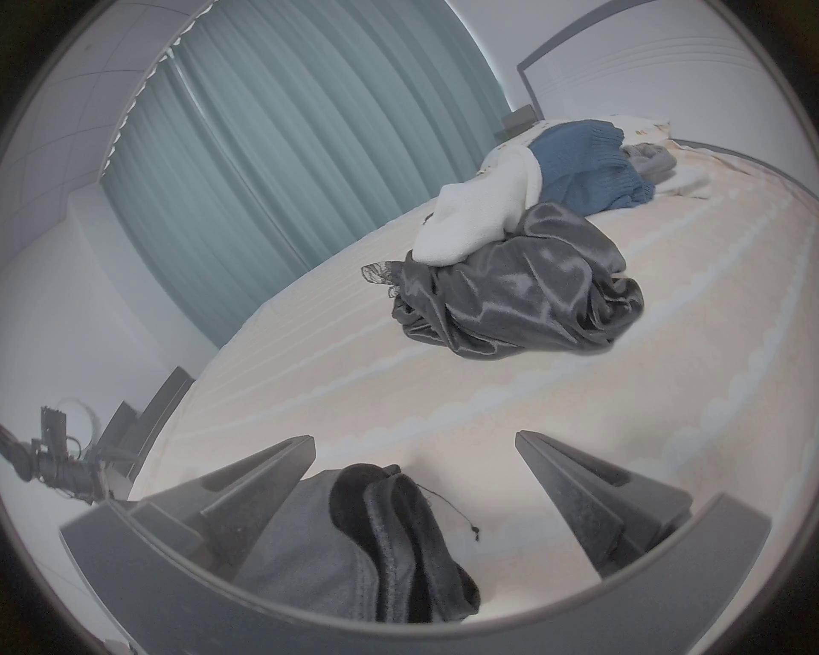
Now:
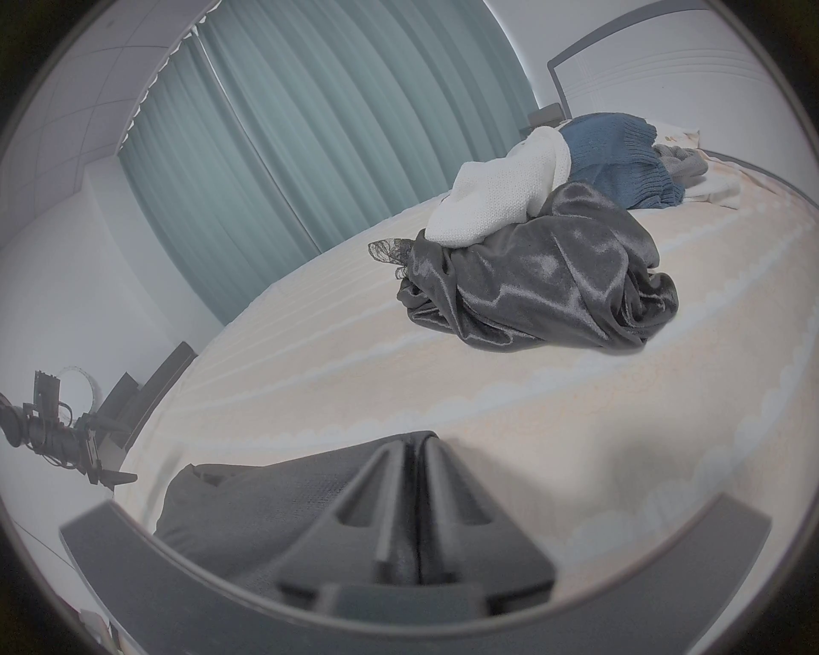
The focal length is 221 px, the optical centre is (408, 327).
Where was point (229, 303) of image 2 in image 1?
[221, 325]
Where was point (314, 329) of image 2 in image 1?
[314, 349]
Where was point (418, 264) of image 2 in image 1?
[409, 285]
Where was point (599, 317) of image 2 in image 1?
[567, 325]
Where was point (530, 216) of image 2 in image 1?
[507, 233]
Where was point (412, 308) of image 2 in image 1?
[407, 325]
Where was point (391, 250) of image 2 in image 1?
[382, 272]
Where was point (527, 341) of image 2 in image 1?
[509, 349]
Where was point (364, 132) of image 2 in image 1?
[343, 147]
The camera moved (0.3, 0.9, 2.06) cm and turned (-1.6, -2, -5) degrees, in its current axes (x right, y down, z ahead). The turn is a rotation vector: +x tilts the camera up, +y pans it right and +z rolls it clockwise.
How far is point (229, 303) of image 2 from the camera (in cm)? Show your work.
Match in image 1: (221, 325)
Lens distortion: too large to triangulate
Depth by eye: about 185.2 cm
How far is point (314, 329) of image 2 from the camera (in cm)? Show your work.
Match in image 1: (314, 349)
Lens distortion: small
Corrected for the turn = (314, 349) rotated by (1.6, 2, 5) degrees = (322, 335)
Parallax in x = 322 - 314 = 8 px, too small to triangulate
Depth by eye: about 31.2 cm
